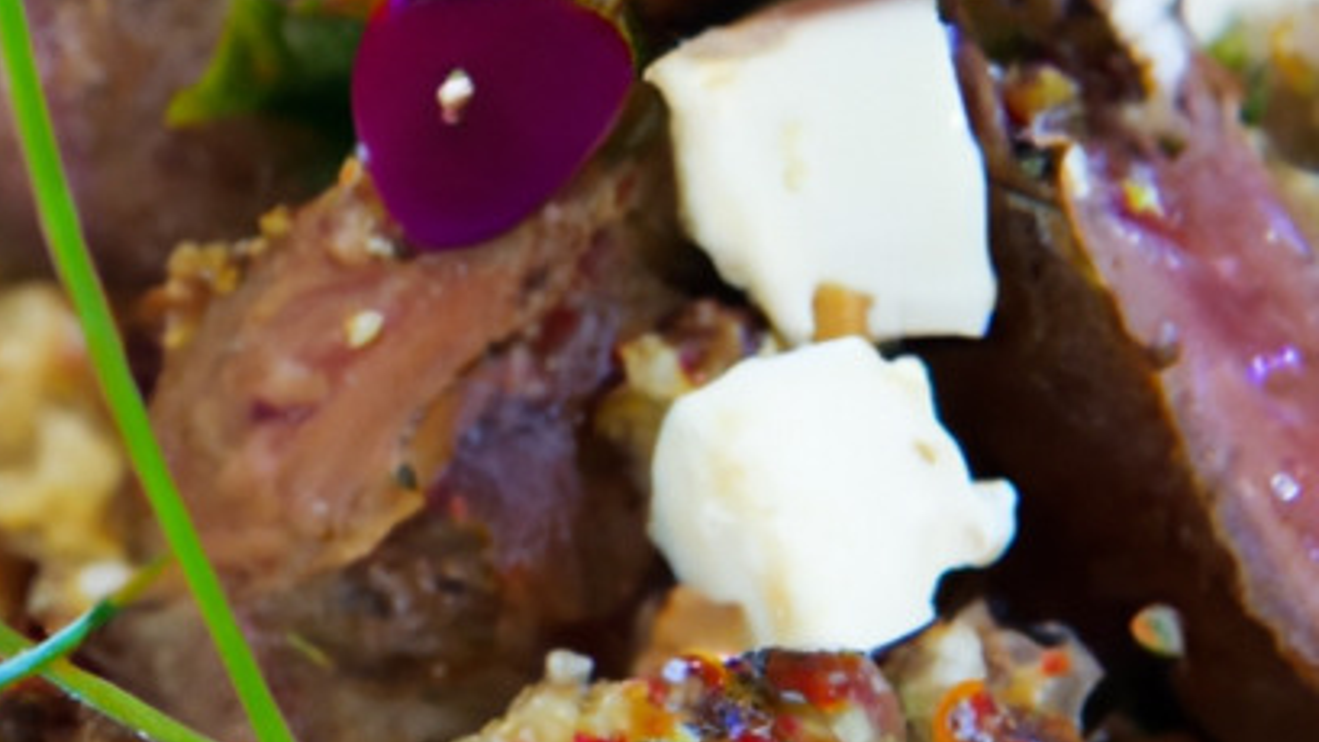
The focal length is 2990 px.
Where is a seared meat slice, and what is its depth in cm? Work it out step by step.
Location: (411, 469)
Endpoints: (243, 740), (604, 159)
Apparent size = √((604 - 243)² + (740 - 159)²) = 684 px
True size ≈ 3.7 cm
Distance from the camera = focal length × true size / apparent size = 2990 × 3.7 / 684 = 16.2 cm
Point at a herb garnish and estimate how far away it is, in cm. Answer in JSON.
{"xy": [143, 433], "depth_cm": 14.8}
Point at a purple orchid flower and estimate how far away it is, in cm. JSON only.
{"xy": [478, 85], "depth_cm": 16.2}
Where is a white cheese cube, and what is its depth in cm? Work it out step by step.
Location: (836, 159)
Endpoints: (746, 20), (946, 330)
Apparent size = √((946 - 746)² + (330 - 20)²) = 369 px
True size ≈ 2.0 cm
Distance from the camera = focal length × true size / apparent size = 2990 × 2.0 / 369 = 16.2 cm
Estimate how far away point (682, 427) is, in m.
0.157
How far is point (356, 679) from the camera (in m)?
0.164
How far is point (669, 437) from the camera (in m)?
0.158
